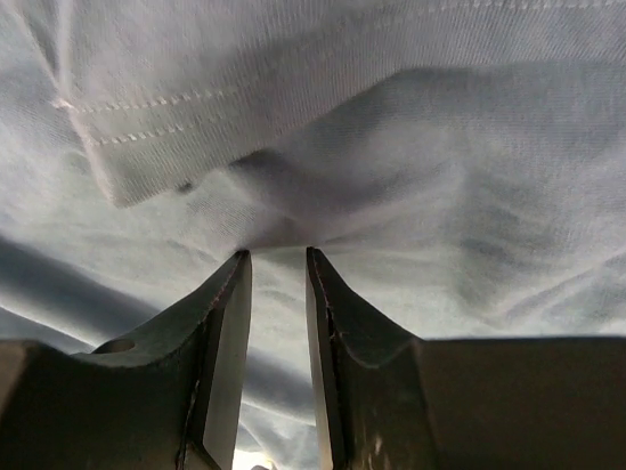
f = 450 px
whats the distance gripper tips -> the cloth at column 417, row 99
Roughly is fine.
Roughly 7 cm

